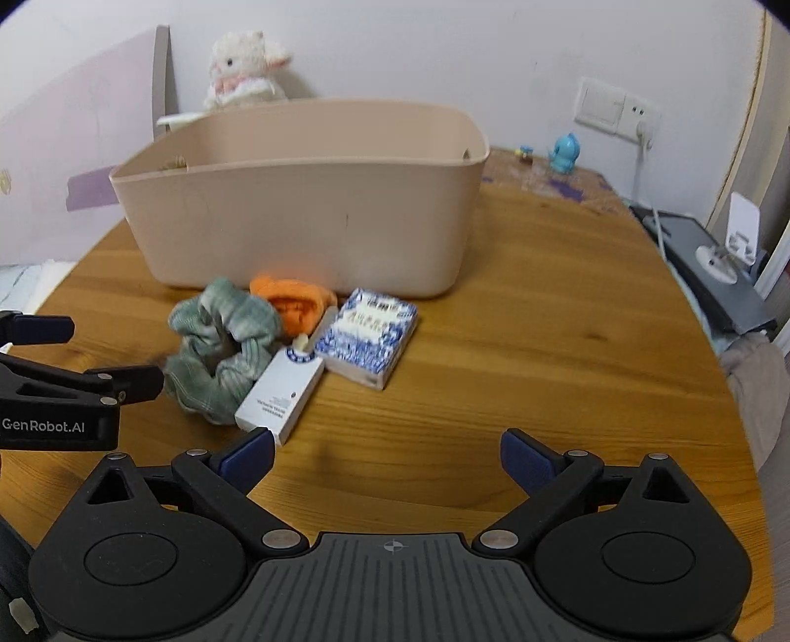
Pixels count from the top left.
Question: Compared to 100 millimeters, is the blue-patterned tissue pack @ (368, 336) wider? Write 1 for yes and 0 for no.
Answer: 0

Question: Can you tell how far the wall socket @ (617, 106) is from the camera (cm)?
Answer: Looks like 47.8 centimeters.

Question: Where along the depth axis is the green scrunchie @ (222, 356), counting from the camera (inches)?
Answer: I'd estimate 8.9 inches.

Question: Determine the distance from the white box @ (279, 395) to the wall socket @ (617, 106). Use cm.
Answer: About 72.4 centimeters, straight-line.

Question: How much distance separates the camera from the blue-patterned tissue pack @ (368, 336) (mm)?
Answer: The depth is 237 millimeters.

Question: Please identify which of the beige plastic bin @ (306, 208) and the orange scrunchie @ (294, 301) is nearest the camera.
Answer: Pretty sure it's the beige plastic bin.

